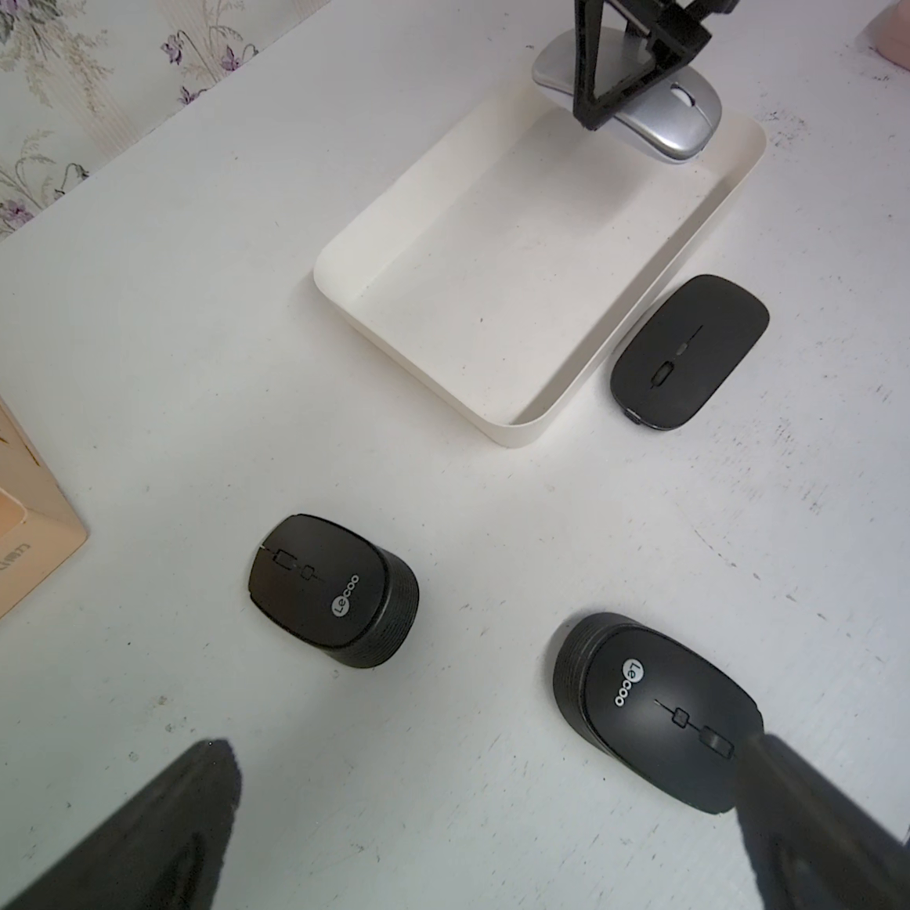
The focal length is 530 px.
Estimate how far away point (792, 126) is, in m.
0.394
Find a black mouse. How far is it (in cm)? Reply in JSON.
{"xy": [645, 699], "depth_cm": 23.8}
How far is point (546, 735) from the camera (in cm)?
26.3
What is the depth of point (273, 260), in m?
0.401
